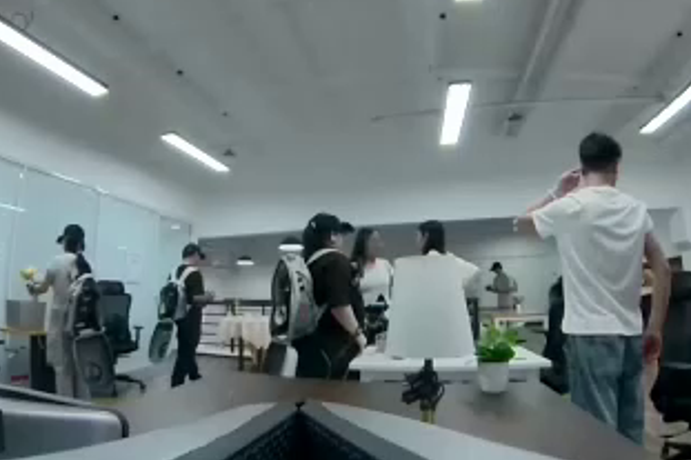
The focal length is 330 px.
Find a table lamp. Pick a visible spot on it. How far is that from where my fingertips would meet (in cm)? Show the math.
Where the fingertips would meet: at (292, 390), depth ~ 10.7 cm
Table lamp: at (434, 323), depth ~ 50.6 cm
Ahead = object depth - fingertip depth = 50.6 - 10.7 = 39.9 cm
Right of the fingertips ~ 20.0 cm
Down from the fingertips ~ 9.2 cm
Straight-line distance = sqrt(ahead**2 + right**2 + down**2) = sqrt(39.9**2 + 20.0**2 + 9.2**2) = 45.6 cm
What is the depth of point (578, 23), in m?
2.178
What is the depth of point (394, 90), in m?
3.863
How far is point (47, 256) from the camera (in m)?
3.117
